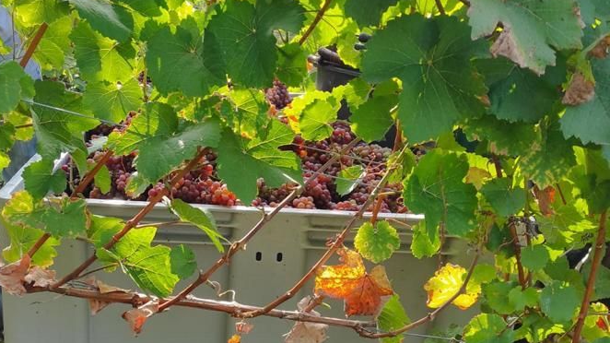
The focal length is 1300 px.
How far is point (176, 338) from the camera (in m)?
2.43
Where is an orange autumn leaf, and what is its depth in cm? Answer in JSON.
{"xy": [355, 285], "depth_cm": 212.4}
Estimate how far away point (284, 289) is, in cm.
237.0
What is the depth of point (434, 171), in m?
1.91
